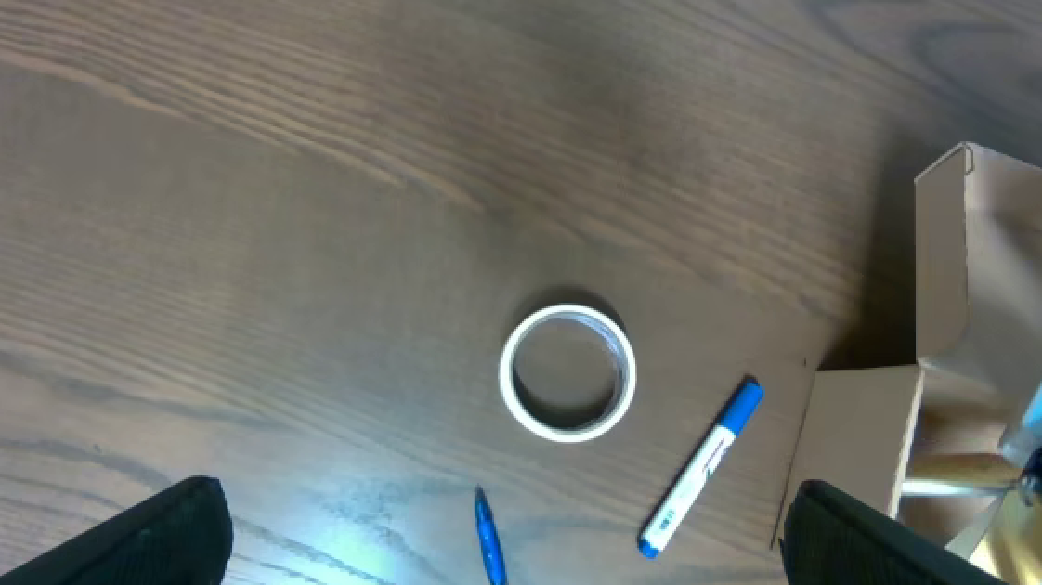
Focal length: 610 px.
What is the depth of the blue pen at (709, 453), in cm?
42.0
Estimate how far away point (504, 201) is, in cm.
43.7
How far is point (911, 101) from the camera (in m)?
0.479
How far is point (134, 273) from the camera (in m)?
0.406
